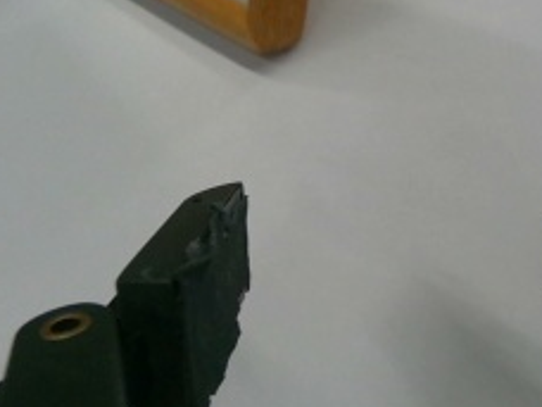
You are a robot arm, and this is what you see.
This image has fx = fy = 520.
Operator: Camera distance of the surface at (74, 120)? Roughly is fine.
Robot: 0.22 m
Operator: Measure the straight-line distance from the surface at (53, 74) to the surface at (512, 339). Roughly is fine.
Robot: 0.21 m
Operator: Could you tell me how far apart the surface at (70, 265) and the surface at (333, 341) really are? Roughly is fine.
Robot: 0.09 m
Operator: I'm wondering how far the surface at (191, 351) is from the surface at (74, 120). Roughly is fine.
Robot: 0.17 m
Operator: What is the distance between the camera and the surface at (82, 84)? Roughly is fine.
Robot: 0.23 m
